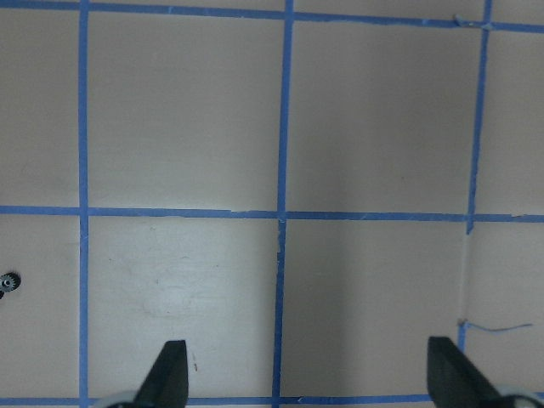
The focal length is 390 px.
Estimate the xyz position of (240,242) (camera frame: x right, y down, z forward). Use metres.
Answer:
(-0.041, 0.046, 0.490)

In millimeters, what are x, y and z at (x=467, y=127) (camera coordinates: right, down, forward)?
(244, -98, 496)

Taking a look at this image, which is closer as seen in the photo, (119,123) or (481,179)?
(119,123)

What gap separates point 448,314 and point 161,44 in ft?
1.617

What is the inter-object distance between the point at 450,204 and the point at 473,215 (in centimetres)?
3.4

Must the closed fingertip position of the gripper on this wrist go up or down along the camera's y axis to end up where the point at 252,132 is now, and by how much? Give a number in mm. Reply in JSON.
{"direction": "up", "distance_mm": 147}

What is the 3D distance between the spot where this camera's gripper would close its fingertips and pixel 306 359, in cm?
37.3

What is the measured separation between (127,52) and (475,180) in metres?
0.456

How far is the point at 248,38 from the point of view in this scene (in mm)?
472

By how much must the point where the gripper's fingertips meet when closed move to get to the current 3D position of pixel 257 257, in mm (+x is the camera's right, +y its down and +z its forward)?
(-33, 8, 332)

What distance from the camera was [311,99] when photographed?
0.482 meters

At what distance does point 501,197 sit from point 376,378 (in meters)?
0.283

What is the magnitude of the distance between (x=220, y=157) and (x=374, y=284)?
251mm

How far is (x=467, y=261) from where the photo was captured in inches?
20.02

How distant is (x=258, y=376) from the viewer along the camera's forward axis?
50.3 cm

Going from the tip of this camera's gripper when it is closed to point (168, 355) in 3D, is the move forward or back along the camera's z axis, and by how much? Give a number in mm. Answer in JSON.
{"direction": "back", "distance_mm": 28}

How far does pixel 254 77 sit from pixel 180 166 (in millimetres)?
139

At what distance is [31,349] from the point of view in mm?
484

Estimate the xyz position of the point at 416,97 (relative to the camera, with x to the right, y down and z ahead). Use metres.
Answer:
(0.176, -0.134, 0.489)

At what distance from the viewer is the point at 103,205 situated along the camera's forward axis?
0.477m

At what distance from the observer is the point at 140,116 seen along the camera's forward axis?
1.549 ft

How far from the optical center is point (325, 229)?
0.495 m

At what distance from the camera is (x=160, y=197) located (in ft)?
1.576

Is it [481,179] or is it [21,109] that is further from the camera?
[481,179]
